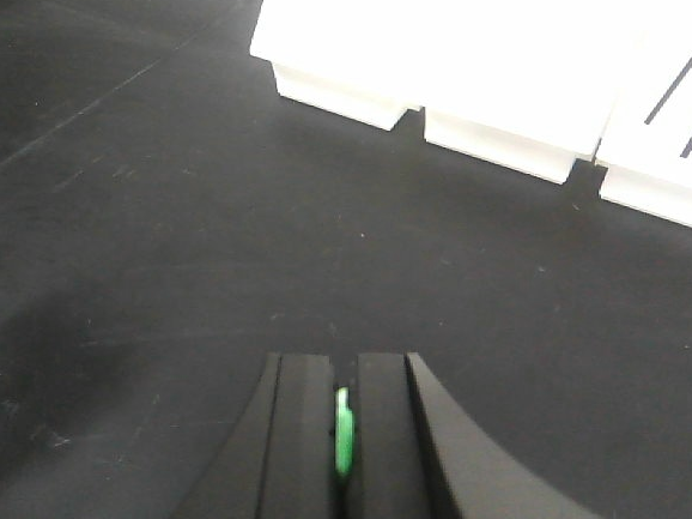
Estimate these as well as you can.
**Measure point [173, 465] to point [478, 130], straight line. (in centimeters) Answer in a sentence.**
As the crow flies, point [173, 465] to point [478, 130] is 35.1cm.

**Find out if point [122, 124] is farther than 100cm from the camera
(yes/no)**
no

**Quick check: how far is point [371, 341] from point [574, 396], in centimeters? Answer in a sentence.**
As the crow flies, point [371, 341] to point [574, 396] is 13.0cm.

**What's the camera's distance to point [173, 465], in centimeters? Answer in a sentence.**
The depth of point [173, 465] is 34.3cm.

